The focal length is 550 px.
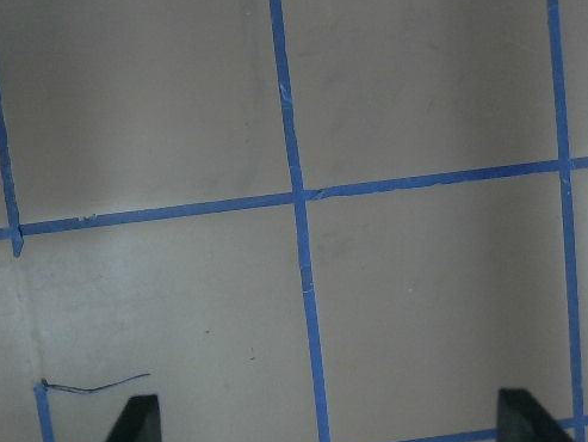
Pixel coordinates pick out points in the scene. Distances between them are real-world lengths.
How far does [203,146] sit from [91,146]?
0.095 m

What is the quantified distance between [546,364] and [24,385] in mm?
473

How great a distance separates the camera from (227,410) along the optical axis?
19.94 inches

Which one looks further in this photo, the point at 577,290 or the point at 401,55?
the point at 577,290

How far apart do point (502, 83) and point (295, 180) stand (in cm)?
20.0

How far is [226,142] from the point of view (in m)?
0.476

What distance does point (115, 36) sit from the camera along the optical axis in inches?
18.07

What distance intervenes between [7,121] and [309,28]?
0.268 meters

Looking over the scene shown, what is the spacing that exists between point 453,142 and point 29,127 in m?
0.365

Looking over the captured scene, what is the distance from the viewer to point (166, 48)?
1.518ft

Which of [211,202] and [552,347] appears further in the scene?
[552,347]

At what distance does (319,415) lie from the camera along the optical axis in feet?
1.680

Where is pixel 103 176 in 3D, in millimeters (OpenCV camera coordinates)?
(-164, -38, 473)

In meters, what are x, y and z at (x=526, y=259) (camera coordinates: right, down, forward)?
(0.209, 0.035, 0.505)

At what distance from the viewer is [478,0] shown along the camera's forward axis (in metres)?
0.473

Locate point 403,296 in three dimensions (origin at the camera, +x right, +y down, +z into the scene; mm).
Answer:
(98, 68, 503)

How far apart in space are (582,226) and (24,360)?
1.680ft

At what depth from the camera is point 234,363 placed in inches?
19.74

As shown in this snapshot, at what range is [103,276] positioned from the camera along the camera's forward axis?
0.484 metres

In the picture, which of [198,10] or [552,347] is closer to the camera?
[198,10]

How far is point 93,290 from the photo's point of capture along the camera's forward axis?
1.592ft
